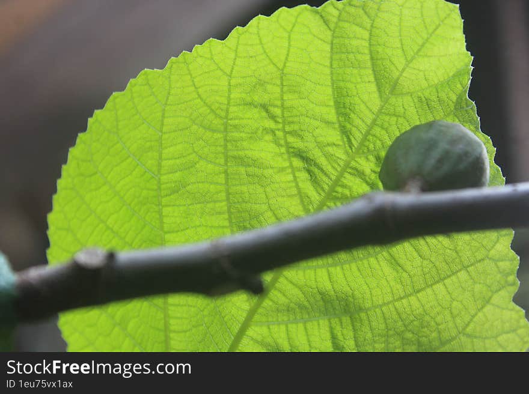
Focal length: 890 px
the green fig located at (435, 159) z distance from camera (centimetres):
19
